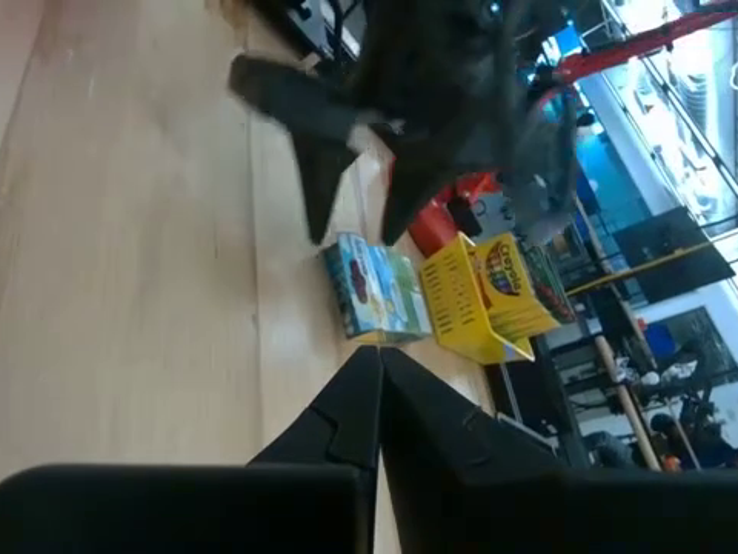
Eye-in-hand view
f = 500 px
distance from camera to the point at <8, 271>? 16.3 cm
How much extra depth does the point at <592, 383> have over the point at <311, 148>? 268.9 cm
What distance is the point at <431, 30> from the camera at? 24.5 cm
